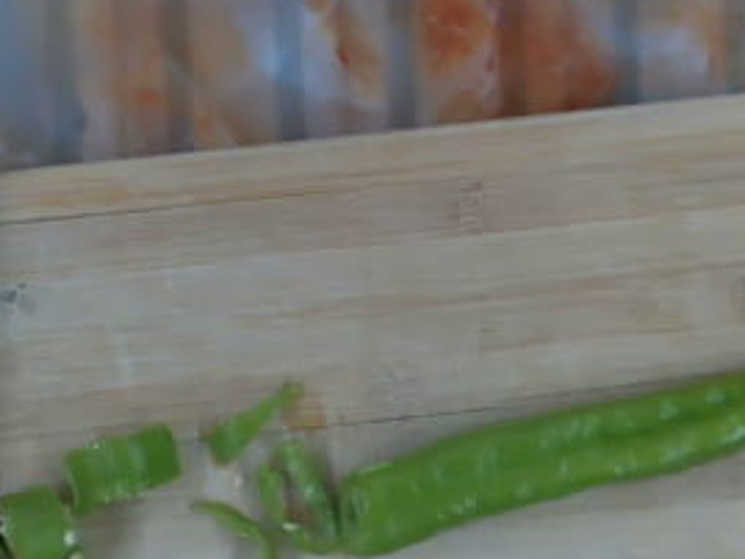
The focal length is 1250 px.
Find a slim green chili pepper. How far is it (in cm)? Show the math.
Location: (486, 471)
Opposite edges: (605, 405), (626, 480)
Apparent span = √((626 − 605)² + (480 − 405)²) = 78 px
True span ≈ 2.5 cm
Depth = focal length × true span ÷ apparent span = 1250 × 2.5 ÷ 78 = 40.1 cm
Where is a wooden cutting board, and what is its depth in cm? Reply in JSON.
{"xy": [480, 275], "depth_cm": 43.2}
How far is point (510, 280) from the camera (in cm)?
43.2
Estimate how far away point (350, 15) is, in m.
0.447
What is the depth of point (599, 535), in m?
0.432
